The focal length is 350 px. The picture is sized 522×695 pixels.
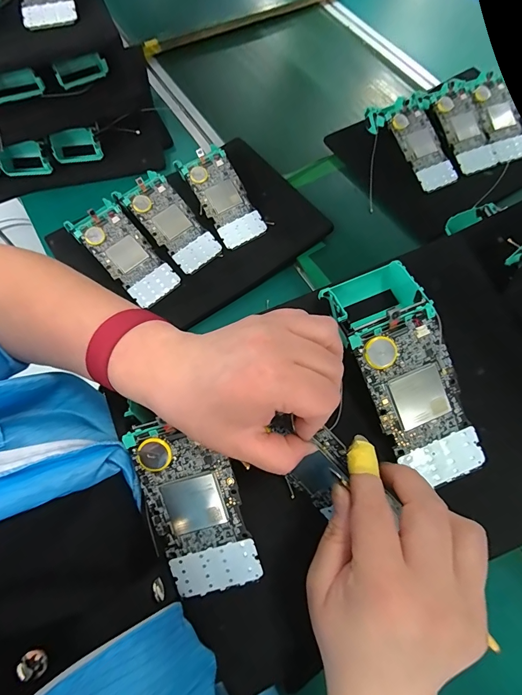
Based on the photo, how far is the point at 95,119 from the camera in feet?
1.745

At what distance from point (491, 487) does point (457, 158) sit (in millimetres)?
503

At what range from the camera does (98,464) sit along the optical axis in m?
0.238

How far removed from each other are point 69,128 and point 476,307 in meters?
0.598

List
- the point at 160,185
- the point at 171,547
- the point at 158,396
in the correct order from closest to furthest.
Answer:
the point at 158,396 < the point at 171,547 < the point at 160,185

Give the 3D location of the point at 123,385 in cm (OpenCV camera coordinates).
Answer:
(-8.8, 2.4, 22.3)

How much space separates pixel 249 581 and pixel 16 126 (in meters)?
0.629

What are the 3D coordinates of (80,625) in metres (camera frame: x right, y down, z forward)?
(-0.096, 0.148, 0.186)

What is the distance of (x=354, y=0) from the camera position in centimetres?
103.0

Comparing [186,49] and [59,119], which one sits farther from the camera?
[186,49]

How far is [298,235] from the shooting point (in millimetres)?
494

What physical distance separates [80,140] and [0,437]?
506 millimetres

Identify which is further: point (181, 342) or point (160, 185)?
point (160, 185)

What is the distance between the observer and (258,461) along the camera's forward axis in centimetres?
20.9

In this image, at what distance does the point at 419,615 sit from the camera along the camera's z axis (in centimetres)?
16.3

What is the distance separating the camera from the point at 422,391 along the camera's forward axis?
26.8 cm

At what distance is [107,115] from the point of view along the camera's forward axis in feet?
1.752

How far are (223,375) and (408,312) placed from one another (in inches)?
6.16

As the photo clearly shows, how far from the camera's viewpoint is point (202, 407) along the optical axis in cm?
19.4

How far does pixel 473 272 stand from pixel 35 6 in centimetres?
61.7

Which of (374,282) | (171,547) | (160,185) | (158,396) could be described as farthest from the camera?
(160,185)

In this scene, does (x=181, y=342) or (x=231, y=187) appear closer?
(x=181, y=342)

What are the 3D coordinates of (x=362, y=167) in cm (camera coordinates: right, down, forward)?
(16.5, -29.2, 56.5)
